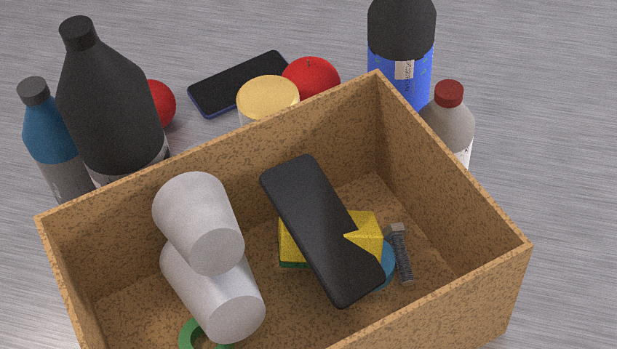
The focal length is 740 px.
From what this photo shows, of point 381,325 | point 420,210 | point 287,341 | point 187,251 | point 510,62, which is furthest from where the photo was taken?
point 510,62

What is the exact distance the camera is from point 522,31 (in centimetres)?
105.8

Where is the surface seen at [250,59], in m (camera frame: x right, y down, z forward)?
(-0.082, -0.163, 1.046)

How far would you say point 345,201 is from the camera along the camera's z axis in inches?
35.02

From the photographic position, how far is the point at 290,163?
756 mm

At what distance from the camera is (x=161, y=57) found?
1074mm

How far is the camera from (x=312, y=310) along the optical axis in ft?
2.634

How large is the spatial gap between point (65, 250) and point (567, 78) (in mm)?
680

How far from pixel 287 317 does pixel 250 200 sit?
0.137 metres

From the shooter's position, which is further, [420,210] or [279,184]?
[420,210]

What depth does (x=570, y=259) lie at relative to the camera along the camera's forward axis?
0.824 metres

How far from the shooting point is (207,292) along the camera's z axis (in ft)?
2.360

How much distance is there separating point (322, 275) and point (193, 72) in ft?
1.481

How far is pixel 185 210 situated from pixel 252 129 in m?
0.117

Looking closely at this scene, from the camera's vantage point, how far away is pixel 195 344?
787 millimetres

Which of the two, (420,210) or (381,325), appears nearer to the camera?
(381,325)

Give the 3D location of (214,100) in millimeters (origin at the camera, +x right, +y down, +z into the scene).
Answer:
(-128, -100, 1001)

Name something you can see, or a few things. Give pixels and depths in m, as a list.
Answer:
- cup (199, 222): 0.672 m
- bottle (107, 106): 0.675 m
- phone (321, 230): 0.739 m
- bolt (400, 251): 0.806 m
